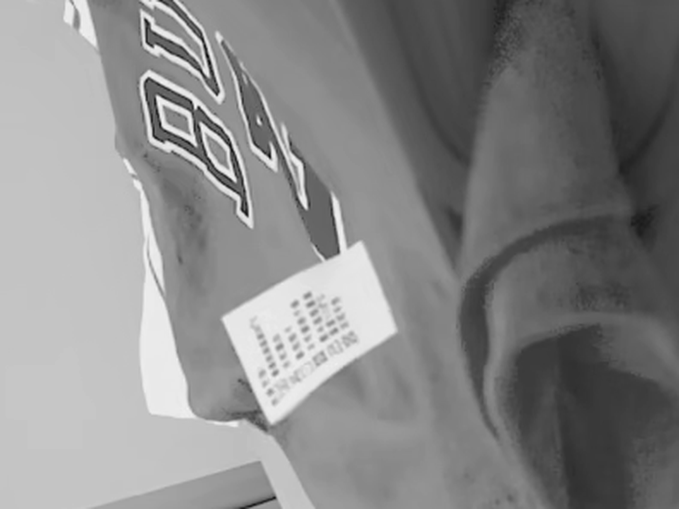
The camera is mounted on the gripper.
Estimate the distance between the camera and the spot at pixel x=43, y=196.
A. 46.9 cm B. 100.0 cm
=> B. 100.0 cm
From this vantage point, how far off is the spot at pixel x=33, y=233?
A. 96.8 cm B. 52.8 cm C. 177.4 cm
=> A. 96.8 cm
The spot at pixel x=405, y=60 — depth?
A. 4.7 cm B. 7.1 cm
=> B. 7.1 cm
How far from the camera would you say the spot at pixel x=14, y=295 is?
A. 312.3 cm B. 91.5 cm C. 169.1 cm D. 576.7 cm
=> B. 91.5 cm
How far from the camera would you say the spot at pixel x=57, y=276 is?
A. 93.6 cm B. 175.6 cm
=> A. 93.6 cm
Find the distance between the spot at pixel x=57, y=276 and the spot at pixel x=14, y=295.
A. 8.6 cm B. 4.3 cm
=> B. 4.3 cm
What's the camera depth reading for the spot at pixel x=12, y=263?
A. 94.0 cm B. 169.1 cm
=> A. 94.0 cm
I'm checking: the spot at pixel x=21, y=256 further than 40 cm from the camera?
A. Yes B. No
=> A. Yes
